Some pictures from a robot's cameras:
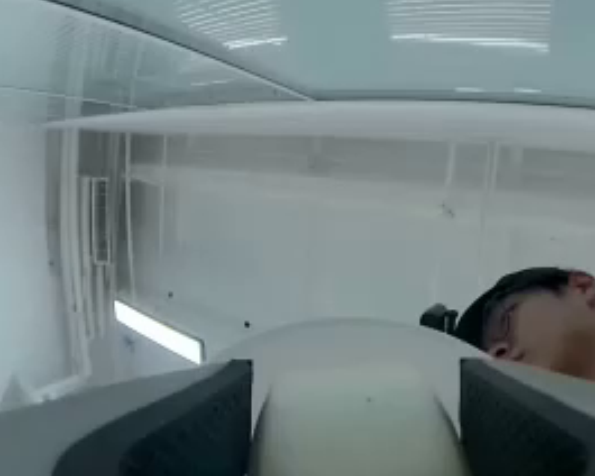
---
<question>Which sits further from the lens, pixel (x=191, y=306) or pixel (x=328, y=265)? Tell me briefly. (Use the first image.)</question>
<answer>Farther: pixel (x=191, y=306)</answer>
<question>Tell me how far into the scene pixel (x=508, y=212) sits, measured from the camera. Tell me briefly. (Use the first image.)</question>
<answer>Roughly 6.3 ft.</answer>
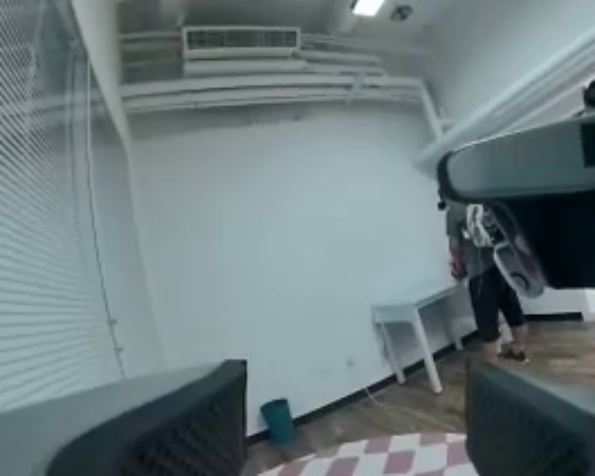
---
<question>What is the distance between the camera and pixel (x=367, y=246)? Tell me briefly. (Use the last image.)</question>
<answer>The depth is 10.3 ft.</answer>
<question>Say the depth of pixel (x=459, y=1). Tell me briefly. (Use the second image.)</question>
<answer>It's roughly 8.8 ft from the lens.</answer>
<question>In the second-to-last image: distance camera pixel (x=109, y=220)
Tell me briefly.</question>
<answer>11.4 ft, roughly.</answer>
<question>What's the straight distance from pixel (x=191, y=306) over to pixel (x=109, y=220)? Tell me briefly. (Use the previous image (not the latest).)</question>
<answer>Around 4.1 ft.</answer>
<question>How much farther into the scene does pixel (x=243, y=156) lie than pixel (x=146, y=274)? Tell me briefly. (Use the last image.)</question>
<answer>1.7 ft farther.</answer>
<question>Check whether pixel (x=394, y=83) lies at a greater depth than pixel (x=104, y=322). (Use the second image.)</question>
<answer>Yes.</answer>
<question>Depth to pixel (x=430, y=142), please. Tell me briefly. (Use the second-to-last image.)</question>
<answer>Pixel (x=430, y=142) sits about 7.0 ft away.</answer>
